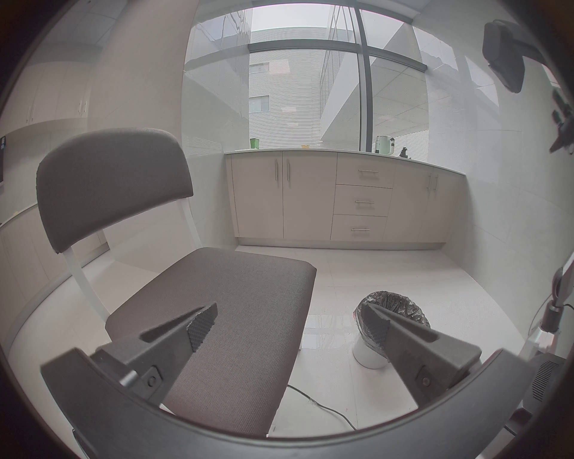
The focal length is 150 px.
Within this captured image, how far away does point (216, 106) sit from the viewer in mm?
773

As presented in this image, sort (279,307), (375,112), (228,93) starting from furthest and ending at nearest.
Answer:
(375,112)
(228,93)
(279,307)

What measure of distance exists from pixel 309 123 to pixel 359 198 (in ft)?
3.105

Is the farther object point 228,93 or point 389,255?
point 389,255

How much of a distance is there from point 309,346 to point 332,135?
1.694 m

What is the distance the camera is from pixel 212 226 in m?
0.925

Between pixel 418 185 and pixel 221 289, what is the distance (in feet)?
4.628

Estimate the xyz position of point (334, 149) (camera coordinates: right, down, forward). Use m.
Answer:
(0.331, -0.536, 0.944)

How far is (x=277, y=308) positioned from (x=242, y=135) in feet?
4.780

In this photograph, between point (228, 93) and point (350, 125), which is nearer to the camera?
point (228, 93)

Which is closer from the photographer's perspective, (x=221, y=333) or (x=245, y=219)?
(x=221, y=333)

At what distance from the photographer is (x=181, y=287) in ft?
0.937

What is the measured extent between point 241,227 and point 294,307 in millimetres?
1072

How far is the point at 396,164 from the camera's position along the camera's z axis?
0.917 metres

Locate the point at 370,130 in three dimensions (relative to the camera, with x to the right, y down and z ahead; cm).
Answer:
(80.2, -93.7, 120.0)

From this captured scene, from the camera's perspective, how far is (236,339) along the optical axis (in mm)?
195

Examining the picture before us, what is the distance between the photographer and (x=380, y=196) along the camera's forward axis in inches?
40.40

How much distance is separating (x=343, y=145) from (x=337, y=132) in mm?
146

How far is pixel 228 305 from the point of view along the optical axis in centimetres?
25.3

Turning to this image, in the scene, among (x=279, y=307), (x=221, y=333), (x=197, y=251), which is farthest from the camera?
(x=197, y=251)

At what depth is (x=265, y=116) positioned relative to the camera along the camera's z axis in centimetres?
137.7

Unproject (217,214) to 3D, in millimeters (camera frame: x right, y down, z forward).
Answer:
(-456, -100, 988)

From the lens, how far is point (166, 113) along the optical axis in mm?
463
